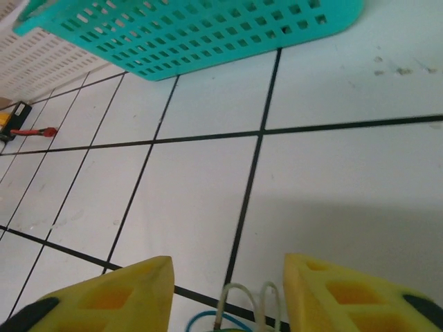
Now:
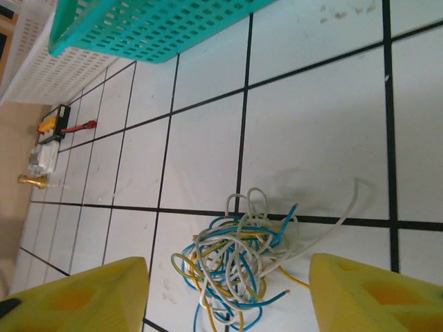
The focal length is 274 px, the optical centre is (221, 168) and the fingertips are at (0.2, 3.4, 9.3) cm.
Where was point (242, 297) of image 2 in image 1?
out of view
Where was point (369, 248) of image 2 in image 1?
out of view
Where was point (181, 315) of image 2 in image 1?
out of view
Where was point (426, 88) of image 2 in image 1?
out of view
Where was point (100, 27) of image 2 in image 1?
[90, 14]
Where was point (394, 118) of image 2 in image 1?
out of view
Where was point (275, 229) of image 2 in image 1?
out of view
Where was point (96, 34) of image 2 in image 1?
[82, 23]
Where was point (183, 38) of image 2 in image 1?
[191, 57]
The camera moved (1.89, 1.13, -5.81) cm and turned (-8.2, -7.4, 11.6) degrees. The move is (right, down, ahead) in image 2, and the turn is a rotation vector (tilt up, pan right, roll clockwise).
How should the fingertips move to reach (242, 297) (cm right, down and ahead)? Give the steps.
Same point in image 1: out of view, so can't triangulate
Depth by eye ≈ 16.2 cm
Right of the camera = (x - centre x) * depth / focal length = (242 - 221) * 16.2 / 274 = 1.2 cm
Down from the camera = (y - centre y) * depth / focal length = (297 - 168) * 16.2 / 274 = 7.6 cm
From the fingertips = (right, down, depth) - fingertips = (1.2, 7.6, 16.2) - (0.2, 3.4, 9.3) = (1.0, 4.2, 6.9) cm
Would the fingertips close on that exact spot? no
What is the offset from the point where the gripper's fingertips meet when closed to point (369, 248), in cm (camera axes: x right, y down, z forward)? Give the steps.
Same point in image 1: out of view, so can't triangulate
Depth by eye ≈ 13.7 cm
Right of the camera = (x - centre x) * depth / focal length = (369 - 221) * 13.7 / 274 = 7.4 cm
Down from the camera = (y - centre y) * depth / focal length = (248 - 168) * 13.7 / 274 = 4.0 cm
From the fingertips = (right, down, depth) - fingertips = (7.4, 4.0, 13.7) - (0.2, 3.4, 9.3) = (7.2, 0.6, 4.4) cm
Would the fingertips close on that exact spot? no
